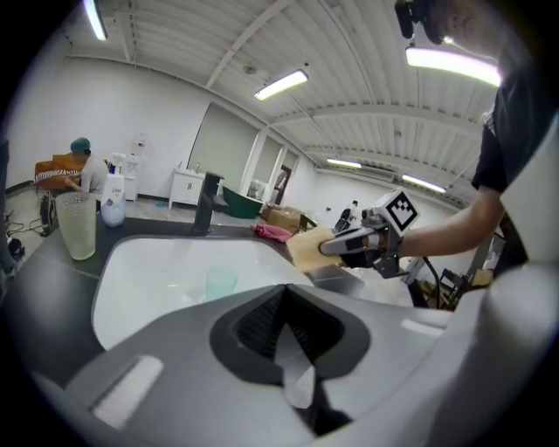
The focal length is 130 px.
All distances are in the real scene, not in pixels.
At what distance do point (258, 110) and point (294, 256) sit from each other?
3961 millimetres

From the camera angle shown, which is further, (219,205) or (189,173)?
(189,173)

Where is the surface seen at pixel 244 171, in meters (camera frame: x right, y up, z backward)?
(-1.103, 1.394, -3.631)

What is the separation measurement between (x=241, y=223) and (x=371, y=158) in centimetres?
374.7

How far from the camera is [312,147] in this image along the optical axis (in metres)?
4.191

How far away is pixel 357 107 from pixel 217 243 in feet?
8.995

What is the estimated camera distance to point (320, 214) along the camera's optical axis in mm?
5159

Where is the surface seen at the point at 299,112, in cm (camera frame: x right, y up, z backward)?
(37.4, 248.4, -254.4)

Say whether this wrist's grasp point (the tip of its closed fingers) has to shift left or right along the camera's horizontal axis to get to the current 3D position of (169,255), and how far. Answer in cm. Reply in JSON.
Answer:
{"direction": "left", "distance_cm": 27.7}

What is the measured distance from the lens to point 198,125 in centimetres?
229.6

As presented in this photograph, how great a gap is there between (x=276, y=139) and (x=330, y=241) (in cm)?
439.9

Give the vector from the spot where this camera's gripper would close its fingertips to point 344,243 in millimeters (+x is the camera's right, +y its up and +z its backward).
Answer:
(100, 12, -107)

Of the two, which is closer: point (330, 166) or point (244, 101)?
point (244, 101)

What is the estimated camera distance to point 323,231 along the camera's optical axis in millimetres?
250

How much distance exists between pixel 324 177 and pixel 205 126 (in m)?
4.452

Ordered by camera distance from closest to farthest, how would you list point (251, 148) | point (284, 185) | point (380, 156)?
point (380, 156) < point (251, 148) < point (284, 185)

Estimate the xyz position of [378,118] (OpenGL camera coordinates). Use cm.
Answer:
(173.4, 183.8, -171.6)

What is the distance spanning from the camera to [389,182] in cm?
341.3

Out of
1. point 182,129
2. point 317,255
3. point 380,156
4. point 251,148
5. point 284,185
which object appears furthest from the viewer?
point 284,185

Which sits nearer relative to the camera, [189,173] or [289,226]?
[189,173]

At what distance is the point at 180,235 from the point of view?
30.8 centimetres

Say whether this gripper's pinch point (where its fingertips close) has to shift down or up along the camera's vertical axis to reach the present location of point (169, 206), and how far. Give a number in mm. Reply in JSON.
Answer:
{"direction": "up", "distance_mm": 314}

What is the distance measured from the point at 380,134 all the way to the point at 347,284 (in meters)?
3.211

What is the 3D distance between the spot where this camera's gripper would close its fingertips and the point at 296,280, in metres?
0.271

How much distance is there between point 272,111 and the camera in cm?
281.0

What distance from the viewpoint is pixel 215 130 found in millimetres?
2636

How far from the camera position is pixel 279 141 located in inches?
153.01
